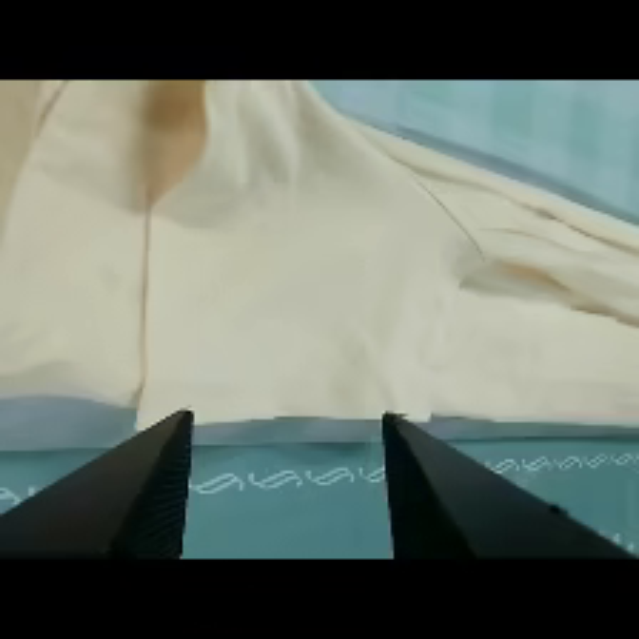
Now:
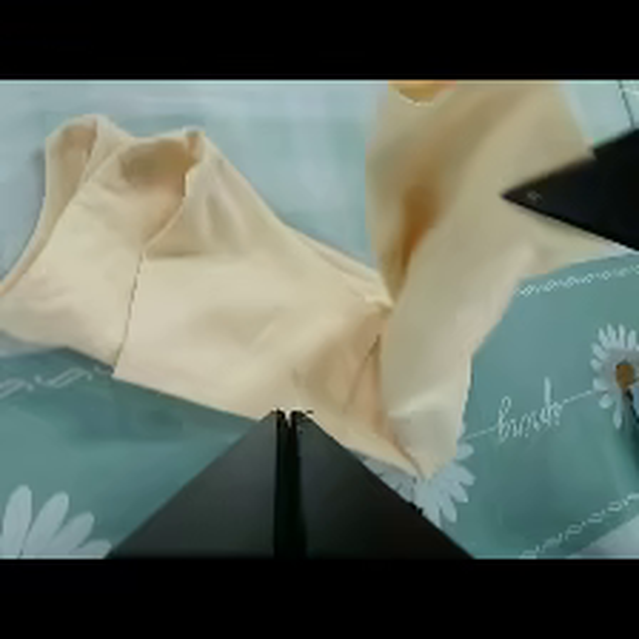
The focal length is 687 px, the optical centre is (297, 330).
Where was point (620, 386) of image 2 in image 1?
out of view
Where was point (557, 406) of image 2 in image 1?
out of view
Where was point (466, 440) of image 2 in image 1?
out of view
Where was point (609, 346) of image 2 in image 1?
out of view
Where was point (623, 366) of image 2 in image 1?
out of view
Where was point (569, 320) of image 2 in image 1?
out of view
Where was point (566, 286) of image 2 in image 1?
out of view
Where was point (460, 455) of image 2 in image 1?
out of view
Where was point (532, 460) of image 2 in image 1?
out of view
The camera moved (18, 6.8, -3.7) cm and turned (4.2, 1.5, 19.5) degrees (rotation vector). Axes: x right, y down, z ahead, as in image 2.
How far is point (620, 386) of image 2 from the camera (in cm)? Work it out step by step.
Match in image 1: out of view, so can't triangulate
Depth ≈ 70.4 cm
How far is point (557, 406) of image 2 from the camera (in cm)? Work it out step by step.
Match in image 1: out of view, so can't triangulate
Depth ≈ 64.2 cm
